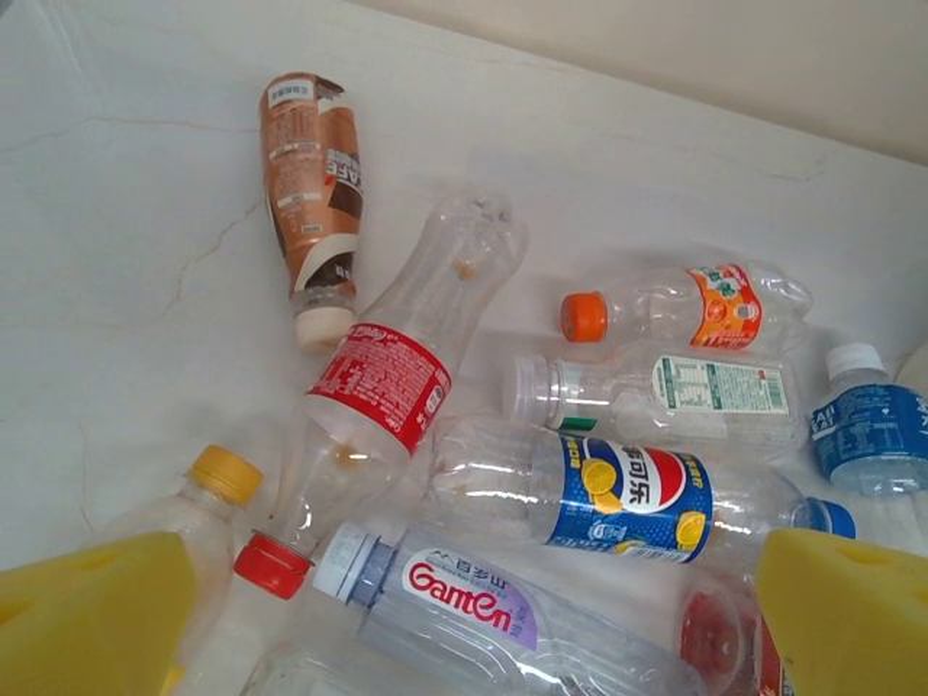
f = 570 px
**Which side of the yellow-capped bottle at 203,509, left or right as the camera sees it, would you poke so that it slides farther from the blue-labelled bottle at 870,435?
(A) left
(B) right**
B

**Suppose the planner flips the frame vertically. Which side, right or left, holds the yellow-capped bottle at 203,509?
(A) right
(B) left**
B

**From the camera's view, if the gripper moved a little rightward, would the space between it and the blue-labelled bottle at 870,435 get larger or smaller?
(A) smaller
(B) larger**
A

